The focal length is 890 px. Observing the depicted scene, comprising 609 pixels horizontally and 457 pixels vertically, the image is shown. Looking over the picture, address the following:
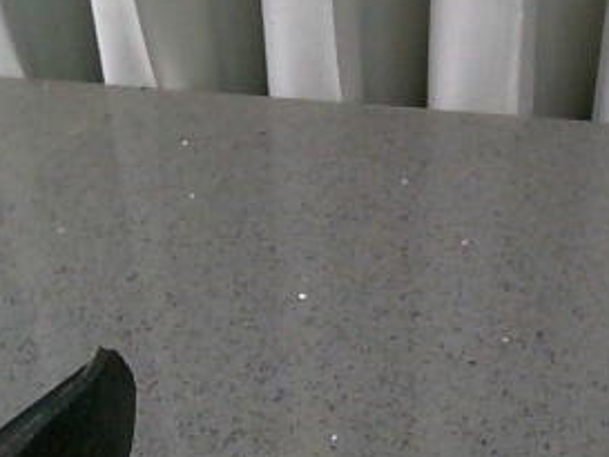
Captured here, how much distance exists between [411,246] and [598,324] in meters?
0.12

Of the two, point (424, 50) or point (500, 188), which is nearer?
point (500, 188)

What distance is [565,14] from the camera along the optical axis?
0.65 meters

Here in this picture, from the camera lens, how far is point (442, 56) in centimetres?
67.8

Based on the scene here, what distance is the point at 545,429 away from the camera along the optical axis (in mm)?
407

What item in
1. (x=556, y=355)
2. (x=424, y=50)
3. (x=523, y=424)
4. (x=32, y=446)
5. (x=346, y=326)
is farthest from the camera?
(x=424, y=50)

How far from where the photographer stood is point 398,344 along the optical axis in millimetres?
463

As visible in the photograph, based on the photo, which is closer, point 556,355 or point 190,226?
point 556,355

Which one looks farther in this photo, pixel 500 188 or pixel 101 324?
pixel 500 188

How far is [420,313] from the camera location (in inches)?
19.01

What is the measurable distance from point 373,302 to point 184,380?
111mm

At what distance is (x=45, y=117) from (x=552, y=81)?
1.293 feet

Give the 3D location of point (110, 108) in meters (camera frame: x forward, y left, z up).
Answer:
(0.716, 0.150, 0.095)

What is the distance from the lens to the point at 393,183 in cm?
60.0

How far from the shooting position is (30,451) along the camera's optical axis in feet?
0.27

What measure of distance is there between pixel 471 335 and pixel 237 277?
0.14 metres

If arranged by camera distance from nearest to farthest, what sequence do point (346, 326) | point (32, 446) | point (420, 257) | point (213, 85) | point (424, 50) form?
point (32, 446)
point (346, 326)
point (420, 257)
point (424, 50)
point (213, 85)

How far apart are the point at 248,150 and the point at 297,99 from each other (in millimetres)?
93

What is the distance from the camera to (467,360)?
450 millimetres

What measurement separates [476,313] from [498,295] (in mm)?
21

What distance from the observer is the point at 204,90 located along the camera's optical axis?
738 mm

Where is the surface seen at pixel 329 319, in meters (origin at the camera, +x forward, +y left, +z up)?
(0.481, -0.014, -0.049)

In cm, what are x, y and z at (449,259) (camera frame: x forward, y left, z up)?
(52.4, -8.7, -1.8)
